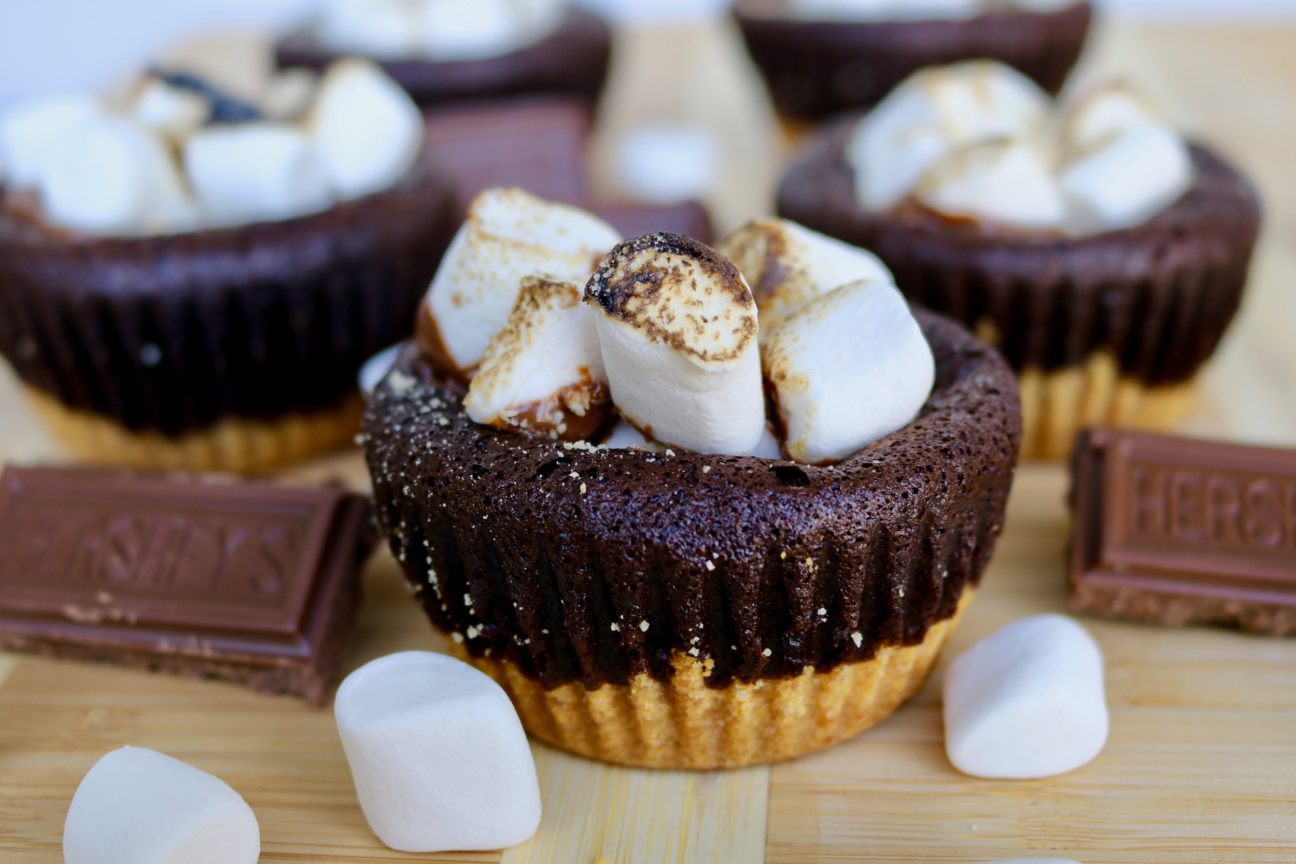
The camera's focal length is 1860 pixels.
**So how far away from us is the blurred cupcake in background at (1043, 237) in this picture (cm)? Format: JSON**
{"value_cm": 26.1}

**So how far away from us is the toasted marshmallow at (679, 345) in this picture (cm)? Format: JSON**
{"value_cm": 18.5}

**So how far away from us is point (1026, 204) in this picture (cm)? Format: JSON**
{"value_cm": 26.2}

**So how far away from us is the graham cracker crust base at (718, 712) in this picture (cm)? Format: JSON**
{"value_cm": 20.3}

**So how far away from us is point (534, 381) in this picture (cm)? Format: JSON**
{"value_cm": 19.9}

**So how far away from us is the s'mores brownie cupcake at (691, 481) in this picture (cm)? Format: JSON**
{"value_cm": 19.0}

